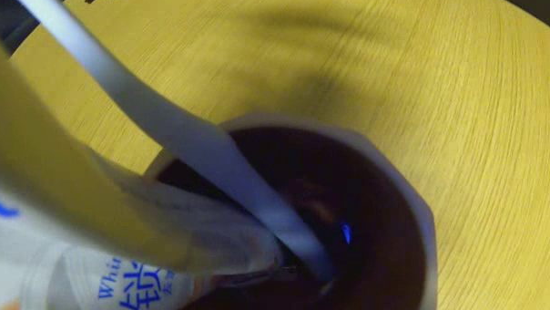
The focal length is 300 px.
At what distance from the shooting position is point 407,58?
0.607 feet

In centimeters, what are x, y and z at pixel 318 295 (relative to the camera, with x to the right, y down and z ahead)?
(2.1, 7.4, 12.1)

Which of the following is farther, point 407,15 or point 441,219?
point 407,15

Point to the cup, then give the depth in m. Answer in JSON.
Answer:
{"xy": [410, 222], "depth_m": 0.062}

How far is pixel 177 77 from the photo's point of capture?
0.203 m

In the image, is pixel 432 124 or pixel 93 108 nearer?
pixel 432 124

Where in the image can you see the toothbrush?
(119, 85)

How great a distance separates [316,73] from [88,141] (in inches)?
7.12

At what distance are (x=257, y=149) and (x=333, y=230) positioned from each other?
2.97 inches

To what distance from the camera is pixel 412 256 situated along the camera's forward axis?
0.201 ft

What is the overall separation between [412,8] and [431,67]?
7.2cm

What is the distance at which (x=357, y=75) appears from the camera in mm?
185

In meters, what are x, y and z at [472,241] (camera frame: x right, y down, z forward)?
(0.123, 0.056, 0.144)

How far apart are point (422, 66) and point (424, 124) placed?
0.053m

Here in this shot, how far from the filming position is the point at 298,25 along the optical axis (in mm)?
204

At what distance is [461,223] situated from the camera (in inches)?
5.83

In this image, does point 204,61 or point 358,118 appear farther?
point 204,61

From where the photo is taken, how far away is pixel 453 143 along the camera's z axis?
0.164 meters

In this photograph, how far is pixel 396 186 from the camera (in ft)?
0.207
